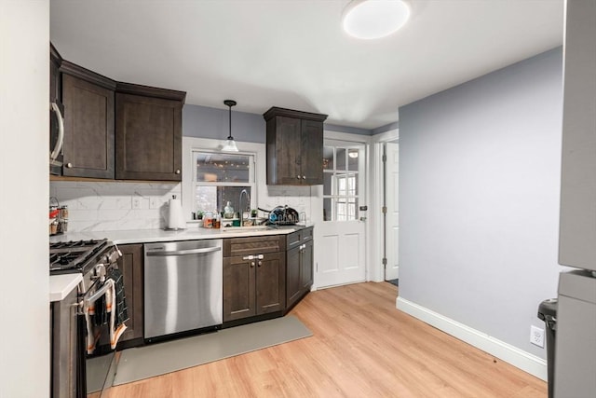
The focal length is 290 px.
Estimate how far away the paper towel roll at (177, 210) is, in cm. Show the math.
Edges: (175, 194), (175, 230)
Real size: about 36.8 cm
Apparent size = 230 - 194 = 36 px
Distance from the camera = focal length * real size / apparent size = 290 * 36.8 / 36 = 296.4 cm
